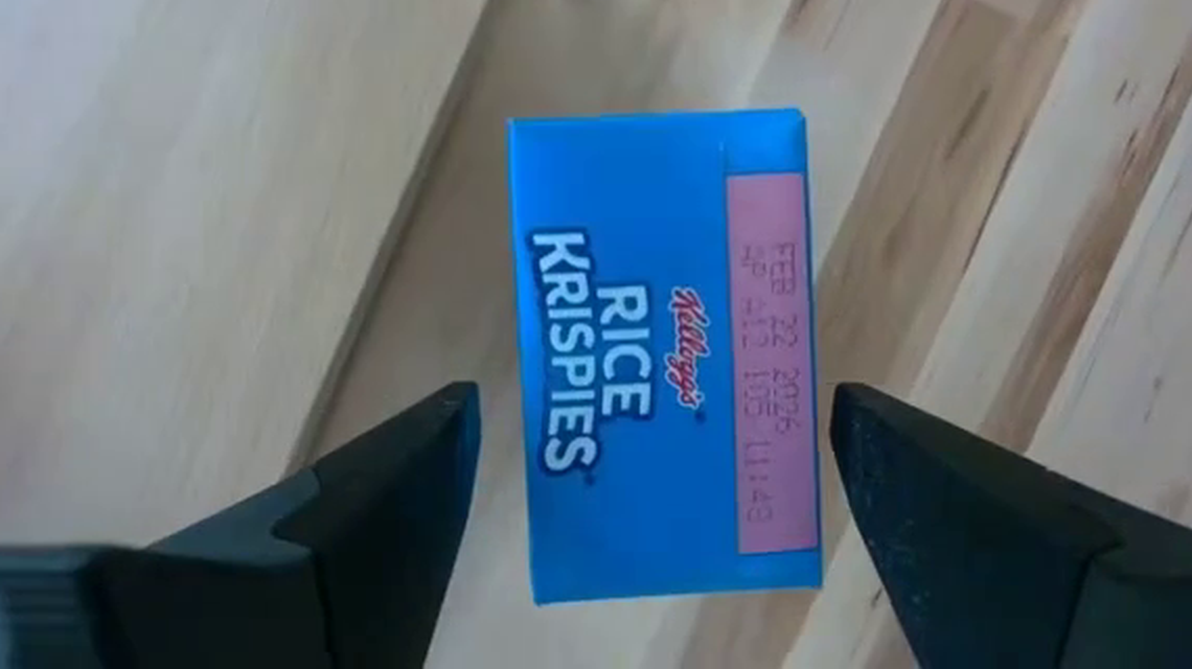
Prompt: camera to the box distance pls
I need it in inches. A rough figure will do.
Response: about 4 in

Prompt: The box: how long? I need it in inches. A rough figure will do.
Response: about 3 in

